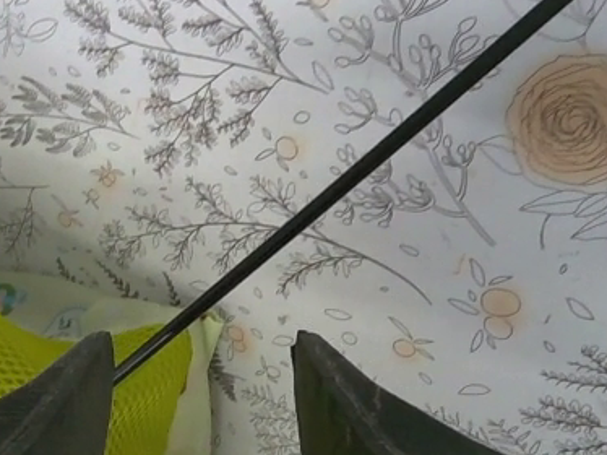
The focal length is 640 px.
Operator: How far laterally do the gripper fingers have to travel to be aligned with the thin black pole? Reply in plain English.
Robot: Compared with the fingertips, the thin black pole sits off to the side by 3.7cm to the right.
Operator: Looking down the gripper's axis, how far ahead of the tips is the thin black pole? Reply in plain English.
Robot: The remaining forward travel before the fingers are even with the thin black pole is 9.0cm.
